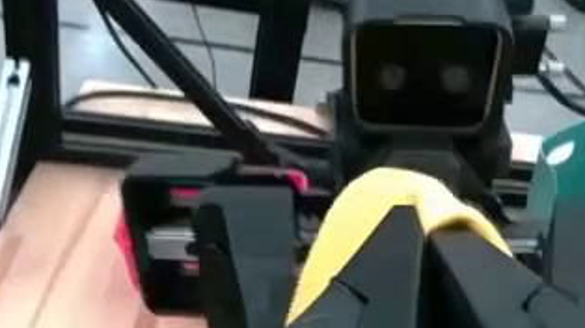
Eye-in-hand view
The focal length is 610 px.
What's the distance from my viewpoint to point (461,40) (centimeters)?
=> Close to 17.2 cm.
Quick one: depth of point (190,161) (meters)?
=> It's roughly 0.195 m from the lens.
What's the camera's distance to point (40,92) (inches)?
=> That's 23.1 in.
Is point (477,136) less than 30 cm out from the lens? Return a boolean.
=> True
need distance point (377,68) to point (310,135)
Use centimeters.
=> Around 55.6 cm, point to point.
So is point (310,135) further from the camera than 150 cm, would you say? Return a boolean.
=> False
